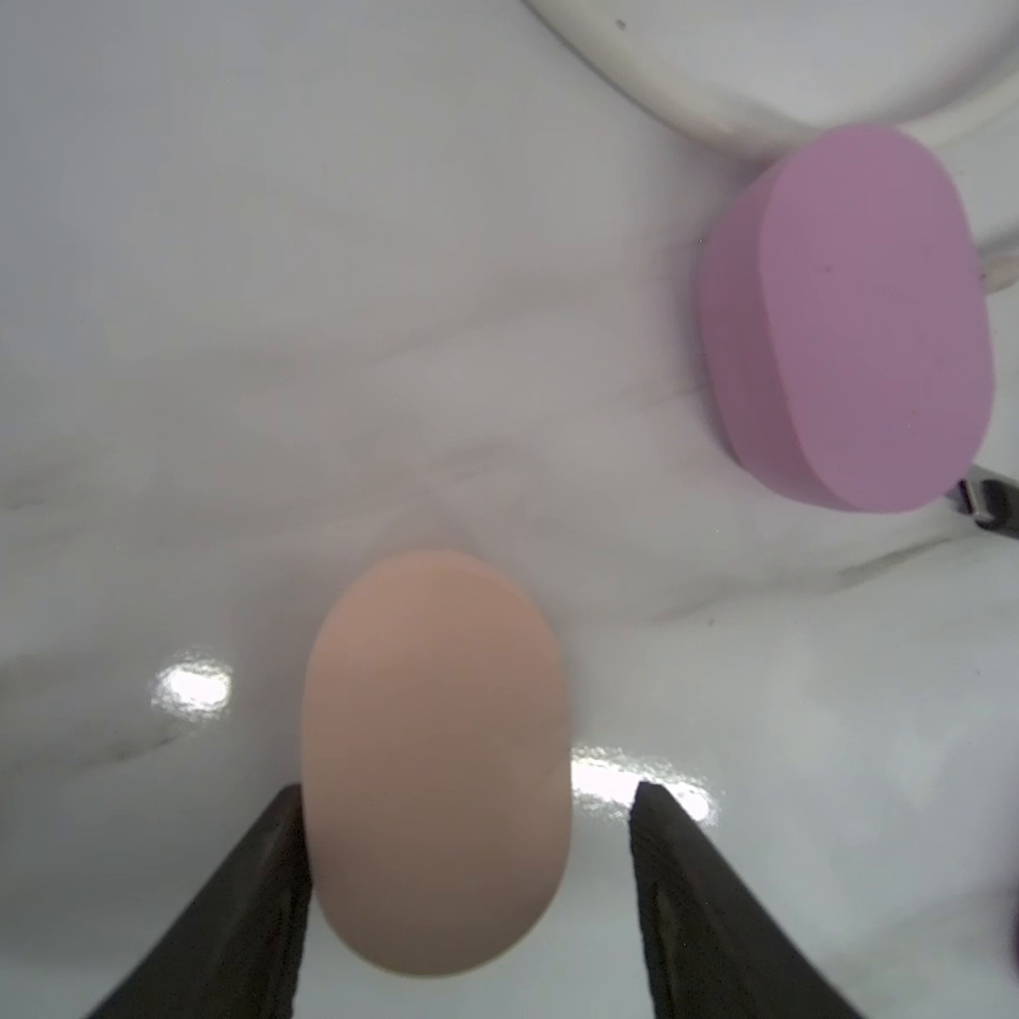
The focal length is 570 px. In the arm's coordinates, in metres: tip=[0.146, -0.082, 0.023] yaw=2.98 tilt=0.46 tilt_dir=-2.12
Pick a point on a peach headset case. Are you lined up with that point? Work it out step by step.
Peach headset case: at (437, 775)
Where the gripper would land: (477, 820)
Gap right in the picture ~ -0.007 m
Gap up in the picture ~ 0.014 m
Picture right, in the arm's axes = (cos(yaw), sin(yaw)) = (cos(2.98), sin(2.98)) = (-0.987, 0.161)
Picture up, in the arm's axes = (-sin(yaw), cos(yaw)) = (-0.161, -0.987)
Move = gap right * picture right + gap up * picture up = -0.007 * (-0.987, 0.161) + 0.014 * (-0.161, -0.987) = (0.005, -0.015) m
New position = tip + move = (0.146, -0.082) + (0.005, -0.015) = (0.151, -0.097) m
Length of the move = sqrt(0.005**2 + (-0.015)**2) = 0.016 m
Lined up (within 0.02 m)? 0.016 < 0.02, so yes
